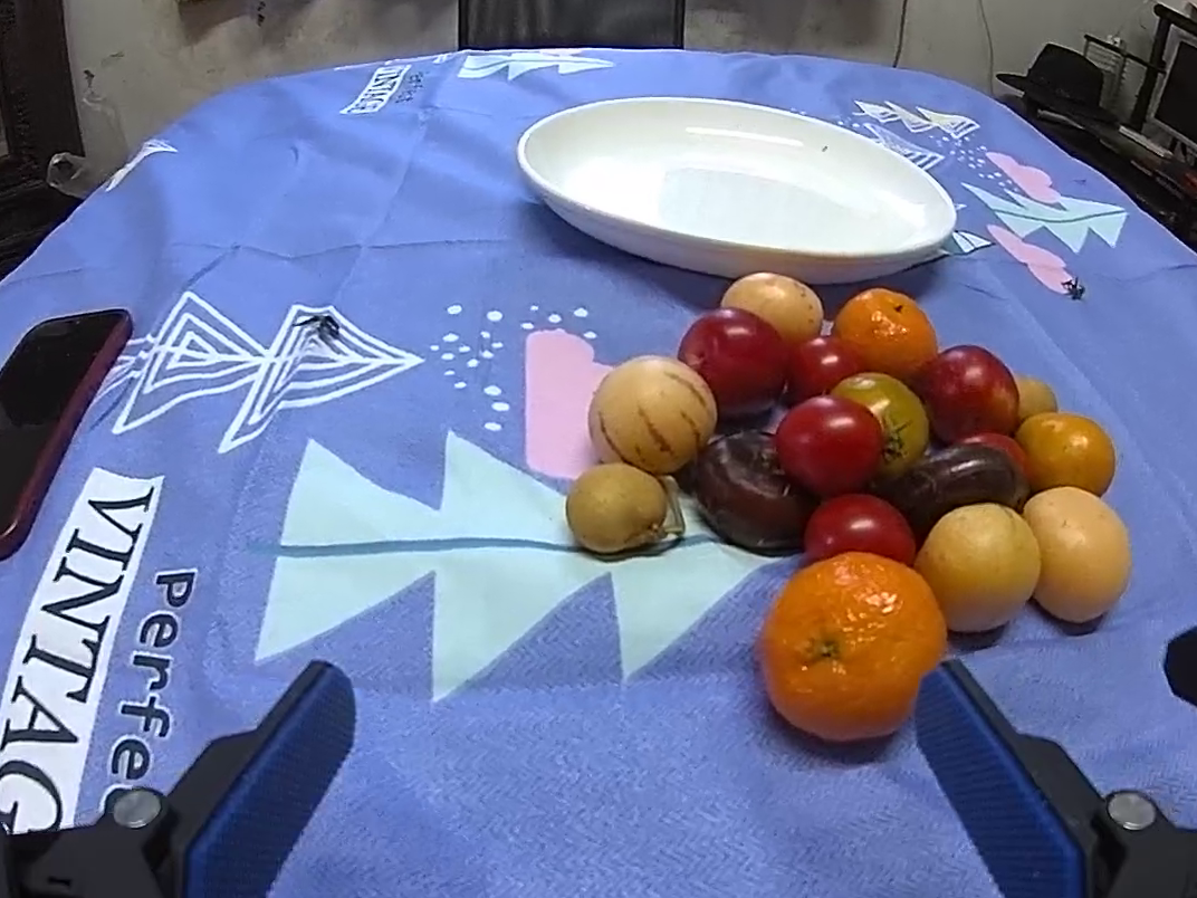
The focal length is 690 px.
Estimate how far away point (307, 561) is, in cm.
19.0
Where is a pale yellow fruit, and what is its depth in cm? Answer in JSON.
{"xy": [1081, 537], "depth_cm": 18.0}
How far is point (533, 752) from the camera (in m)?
0.156
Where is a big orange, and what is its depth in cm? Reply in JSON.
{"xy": [852, 633], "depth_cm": 14.5}
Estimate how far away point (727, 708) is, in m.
0.168
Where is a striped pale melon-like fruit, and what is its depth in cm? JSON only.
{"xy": [653, 411], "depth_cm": 20.6}
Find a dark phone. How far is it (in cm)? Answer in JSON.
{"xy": [51, 397], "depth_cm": 23.1}
